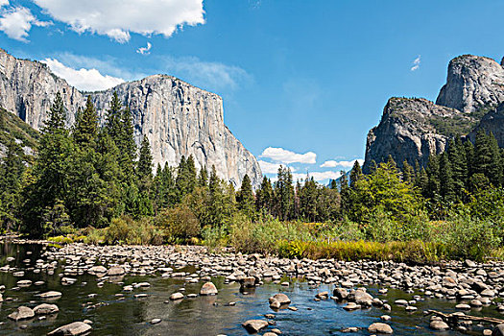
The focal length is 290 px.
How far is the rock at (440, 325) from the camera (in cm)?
551.2
